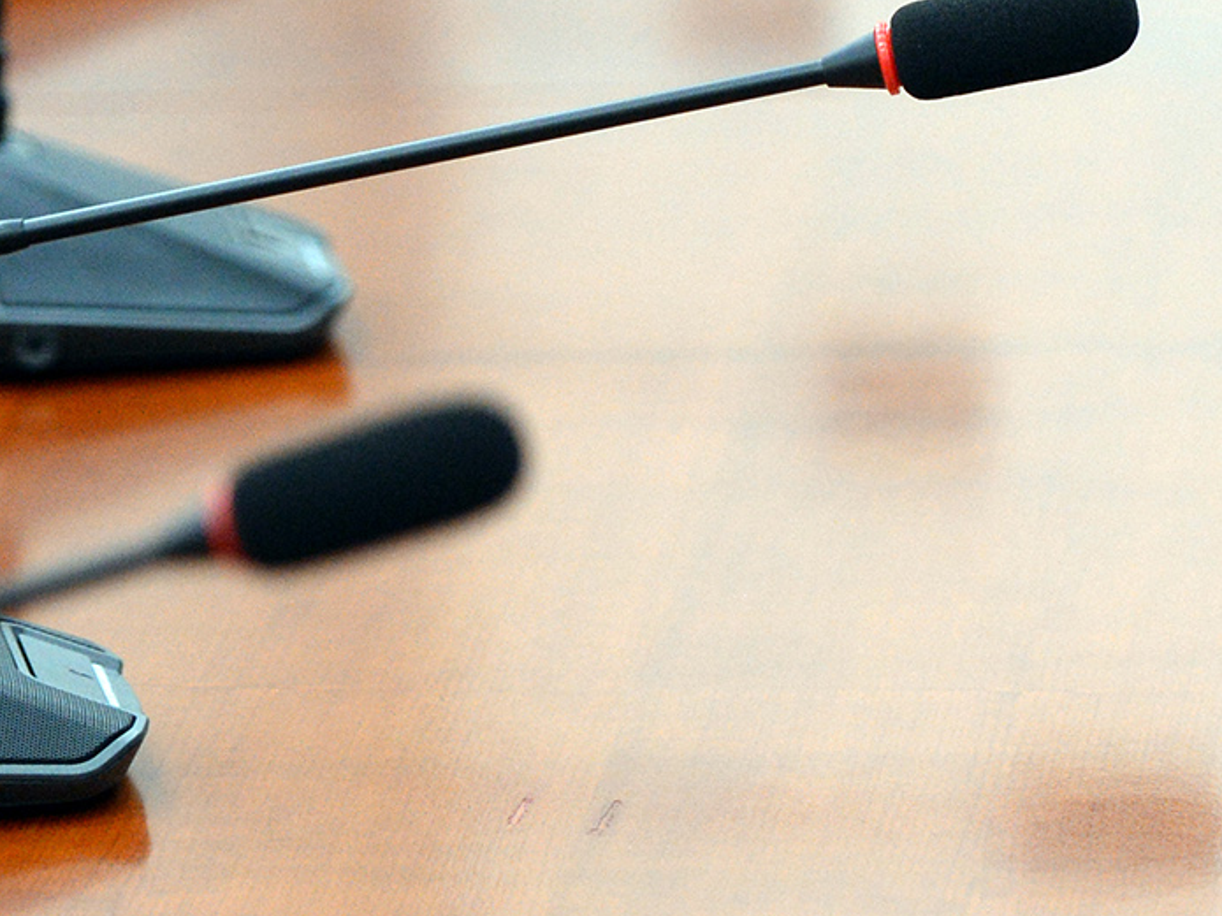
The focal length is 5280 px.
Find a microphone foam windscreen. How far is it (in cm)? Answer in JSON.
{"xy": [373, 482], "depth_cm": 105.5}
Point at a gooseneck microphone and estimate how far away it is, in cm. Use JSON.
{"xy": [289, 262], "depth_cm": 138.7}
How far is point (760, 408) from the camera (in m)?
1.362
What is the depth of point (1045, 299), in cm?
142.3
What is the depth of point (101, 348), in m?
1.360
